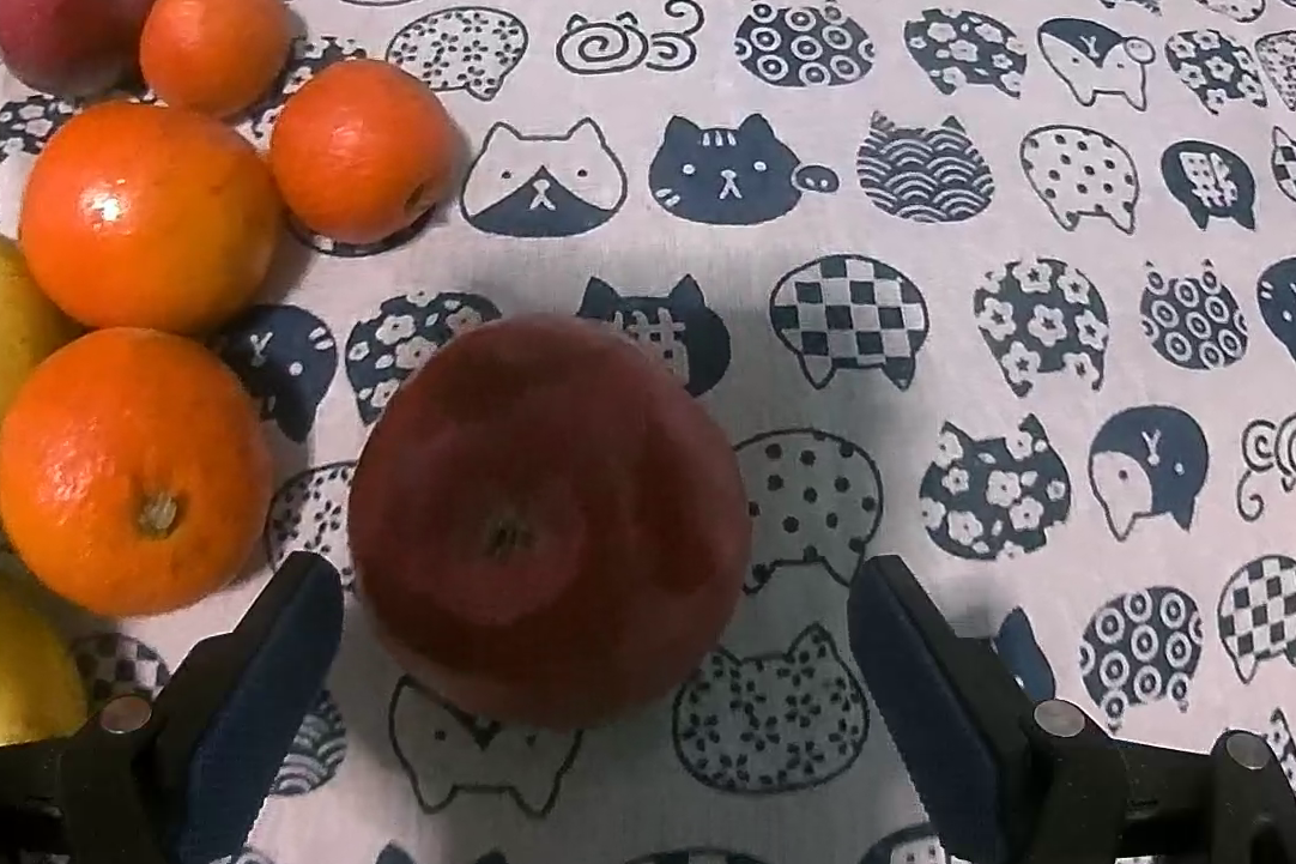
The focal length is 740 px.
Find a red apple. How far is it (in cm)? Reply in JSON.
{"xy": [545, 503], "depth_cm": 10.4}
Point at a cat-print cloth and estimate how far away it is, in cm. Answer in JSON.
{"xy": [972, 146], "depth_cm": 18.2}
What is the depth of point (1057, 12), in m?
0.189
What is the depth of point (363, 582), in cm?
11.4
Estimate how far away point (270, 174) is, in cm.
15.8
